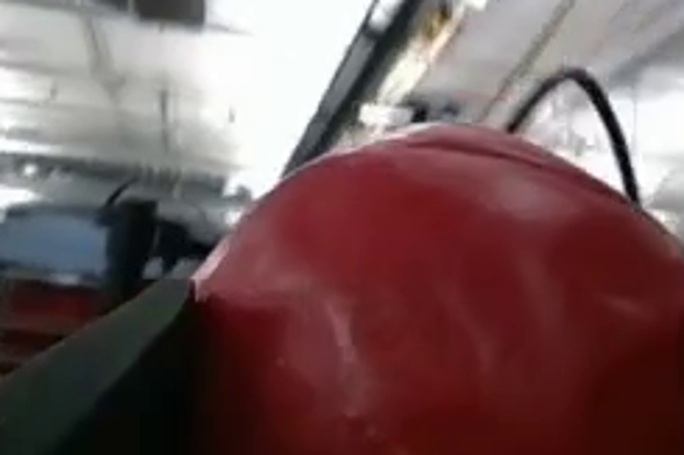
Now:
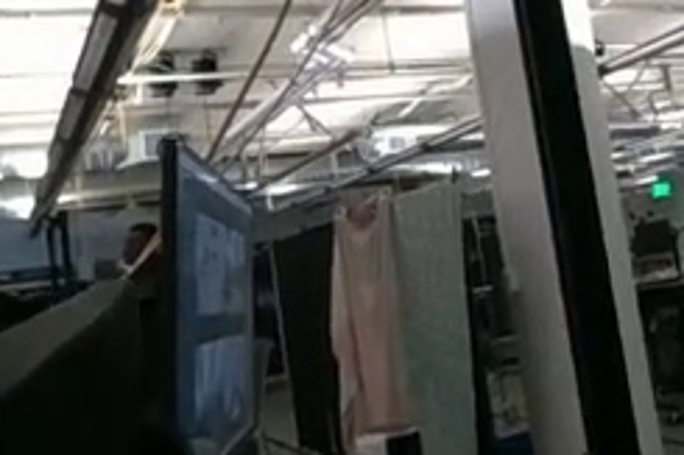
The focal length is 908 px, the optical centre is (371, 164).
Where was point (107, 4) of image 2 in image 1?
[368, 29]
